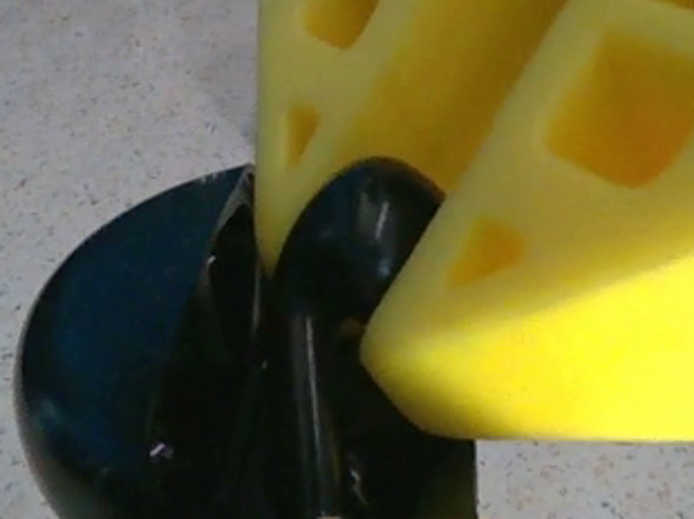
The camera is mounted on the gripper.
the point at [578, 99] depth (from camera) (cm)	6.4
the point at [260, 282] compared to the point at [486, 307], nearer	point at [486, 307]
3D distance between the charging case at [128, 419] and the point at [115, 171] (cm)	40.4
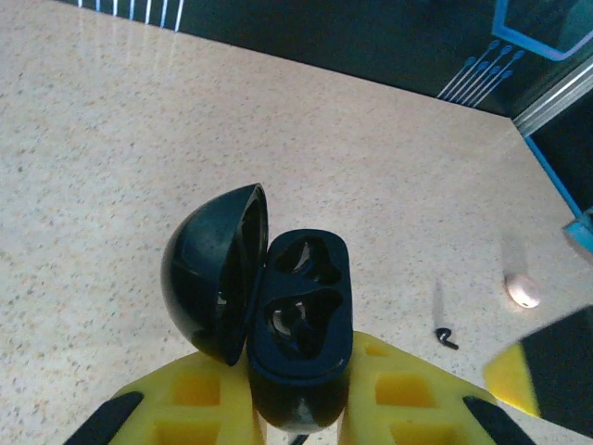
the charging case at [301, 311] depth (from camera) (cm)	7.7
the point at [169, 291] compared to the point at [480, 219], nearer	point at [169, 291]
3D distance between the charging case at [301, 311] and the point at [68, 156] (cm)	33.3
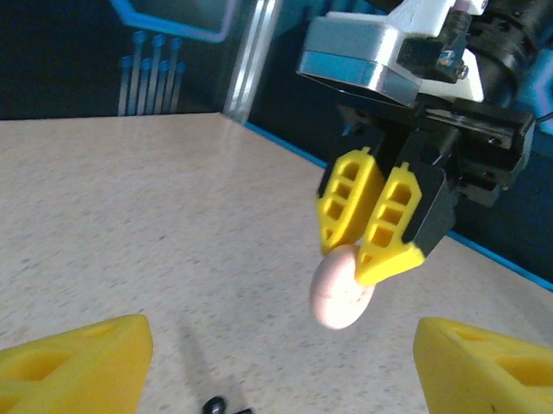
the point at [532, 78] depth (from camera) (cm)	50.8
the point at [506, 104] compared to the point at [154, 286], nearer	point at [506, 104]
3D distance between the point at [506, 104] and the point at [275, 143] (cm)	53.1
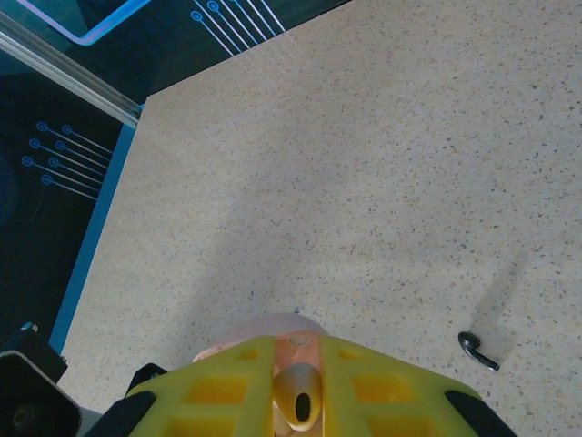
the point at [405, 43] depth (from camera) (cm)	40.5
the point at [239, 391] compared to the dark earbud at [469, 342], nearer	point at [239, 391]
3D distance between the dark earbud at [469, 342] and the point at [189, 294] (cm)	33.1
